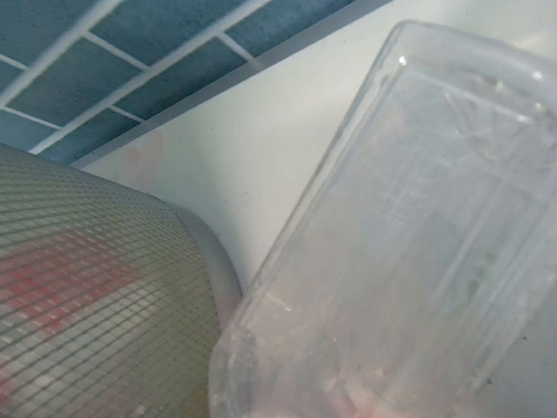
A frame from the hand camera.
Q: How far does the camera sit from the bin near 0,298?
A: 10.4 cm
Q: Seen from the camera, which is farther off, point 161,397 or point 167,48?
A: Point 167,48
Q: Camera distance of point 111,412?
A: 10.9 cm
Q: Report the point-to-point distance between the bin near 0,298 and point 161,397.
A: 4.9 cm
